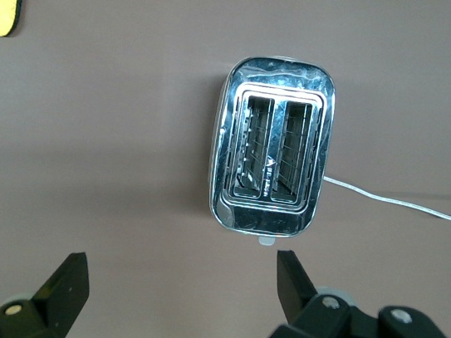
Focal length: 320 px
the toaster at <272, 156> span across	158 millimetres
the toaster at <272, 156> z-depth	439 millimetres
